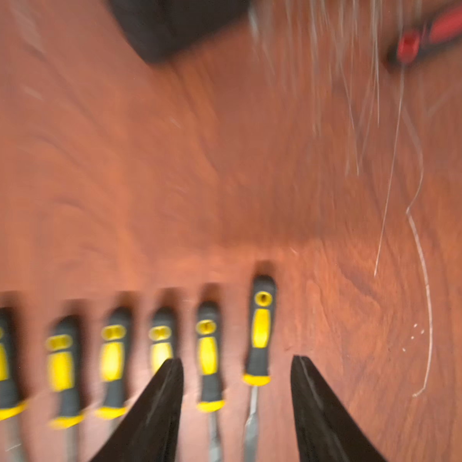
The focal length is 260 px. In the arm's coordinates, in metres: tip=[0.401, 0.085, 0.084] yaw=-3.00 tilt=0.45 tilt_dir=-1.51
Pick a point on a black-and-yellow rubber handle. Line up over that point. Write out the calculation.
Black-and-yellow rubber handle: at (262, 303)
Spot straight below the gripper: (238, 311)
Gap right in the image ≈ 0.014 m
Gap up in the image ≈ 0.008 m
Image right, in the arm's axes = (cos(yaw), sin(yaw)) = (cos(-3.00), sin(-3.00)) = (-0.990, -0.141)
Image up, in the arm's axes = (-sin(yaw), cos(yaw)) = (0.141, -0.990)
Move = gap right * image right + gap up * image up = 0.014 * (-0.990, -0.141) + 0.008 * (0.141, -0.990) = (-0.013, -0.010) m
New position = tip + move = (0.401, 0.085) + (-0.013, -0.010) = (0.388, 0.075) m
Length of the move = sqrt((-0.013)^2 + (-0.010)^2) = 0.016 m
Already lined up (within 0.02 m)? 0.016 < 0.02, so yes
